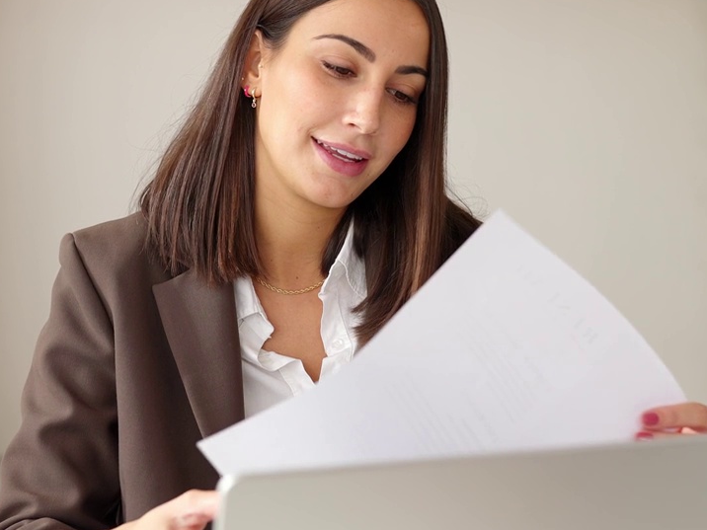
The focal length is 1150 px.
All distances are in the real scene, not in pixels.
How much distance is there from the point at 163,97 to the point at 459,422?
196 centimetres

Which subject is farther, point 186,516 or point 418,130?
point 418,130

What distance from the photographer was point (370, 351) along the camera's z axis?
0.85m

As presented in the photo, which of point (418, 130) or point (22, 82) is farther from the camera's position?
point (22, 82)

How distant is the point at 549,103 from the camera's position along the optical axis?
10.1 ft

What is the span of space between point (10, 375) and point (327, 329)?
1284mm

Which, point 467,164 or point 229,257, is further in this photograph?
point 467,164

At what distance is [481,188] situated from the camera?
302 centimetres

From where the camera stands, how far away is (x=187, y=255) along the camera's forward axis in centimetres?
145

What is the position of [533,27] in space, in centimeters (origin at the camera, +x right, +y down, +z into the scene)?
(47, -63, 302)

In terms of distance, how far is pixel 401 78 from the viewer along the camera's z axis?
141 centimetres

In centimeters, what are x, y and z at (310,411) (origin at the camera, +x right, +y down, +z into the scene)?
(-3, 10, 81)

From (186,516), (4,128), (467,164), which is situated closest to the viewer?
(186,516)

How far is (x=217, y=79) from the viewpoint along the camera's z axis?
154 cm

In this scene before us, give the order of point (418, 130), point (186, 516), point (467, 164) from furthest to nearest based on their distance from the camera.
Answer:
point (467, 164) > point (418, 130) > point (186, 516)

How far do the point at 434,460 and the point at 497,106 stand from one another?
8.21 feet

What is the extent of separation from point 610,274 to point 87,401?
2142 millimetres

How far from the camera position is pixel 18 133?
8.33 feet

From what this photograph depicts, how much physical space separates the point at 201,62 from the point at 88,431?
1.53 meters

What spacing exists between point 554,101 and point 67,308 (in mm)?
1988

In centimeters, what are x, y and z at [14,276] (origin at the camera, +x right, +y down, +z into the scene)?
(-75, 3, 257)

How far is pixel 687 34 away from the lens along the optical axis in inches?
126

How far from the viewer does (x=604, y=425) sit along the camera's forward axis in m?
0.92
